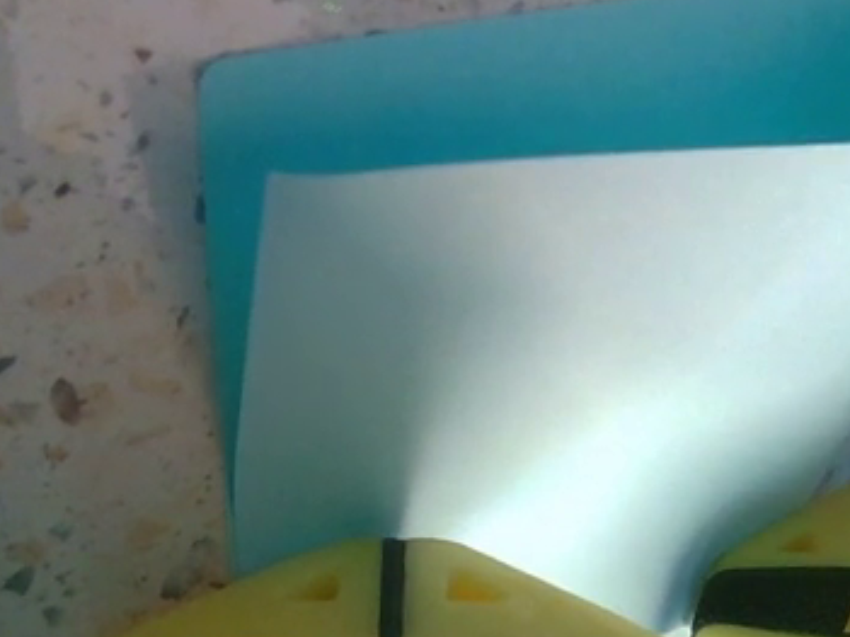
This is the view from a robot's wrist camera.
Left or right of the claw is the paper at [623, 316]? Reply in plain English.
I'd say right.
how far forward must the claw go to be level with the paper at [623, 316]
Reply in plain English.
Still 1.2 centimetres.
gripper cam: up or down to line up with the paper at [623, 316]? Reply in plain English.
Up, in the camera frame.
